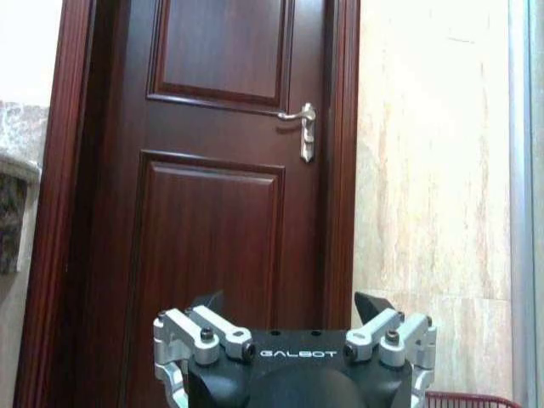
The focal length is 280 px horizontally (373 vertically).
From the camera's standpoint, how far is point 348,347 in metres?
0.132

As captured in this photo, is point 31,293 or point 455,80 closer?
point 31,293

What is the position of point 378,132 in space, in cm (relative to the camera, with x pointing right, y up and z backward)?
(30.7, 17.0, -84.4)

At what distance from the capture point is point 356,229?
31.86 inches

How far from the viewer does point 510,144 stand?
0.883 meters

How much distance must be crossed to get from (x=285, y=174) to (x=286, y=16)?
0.421 m

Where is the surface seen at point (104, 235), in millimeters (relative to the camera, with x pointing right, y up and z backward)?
(-524, -66, -833)

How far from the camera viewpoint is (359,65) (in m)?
0.860

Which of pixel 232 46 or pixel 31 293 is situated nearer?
pixel 31 293

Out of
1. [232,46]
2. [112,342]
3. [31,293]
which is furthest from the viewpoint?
[232,46]

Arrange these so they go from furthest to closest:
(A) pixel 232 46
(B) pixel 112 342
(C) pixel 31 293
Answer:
1. (A) pixel 232 46
2. (B) pixel 112 342
3. (C) pixel 31 293

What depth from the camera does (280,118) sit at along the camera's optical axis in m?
0.923

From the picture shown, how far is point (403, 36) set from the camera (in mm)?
884

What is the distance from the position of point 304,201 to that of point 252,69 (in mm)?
374

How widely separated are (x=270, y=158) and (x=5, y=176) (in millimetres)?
668

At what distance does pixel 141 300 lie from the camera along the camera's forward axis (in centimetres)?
83.6

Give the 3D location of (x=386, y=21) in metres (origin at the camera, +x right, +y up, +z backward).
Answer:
(0.346, 0.442, -0.883)

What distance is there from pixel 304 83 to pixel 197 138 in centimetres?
38.3

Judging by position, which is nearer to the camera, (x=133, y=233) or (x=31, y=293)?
(x=31, y=293)

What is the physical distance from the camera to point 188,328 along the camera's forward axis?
152 millimetres

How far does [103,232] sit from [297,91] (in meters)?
0.697

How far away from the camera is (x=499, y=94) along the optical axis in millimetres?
901
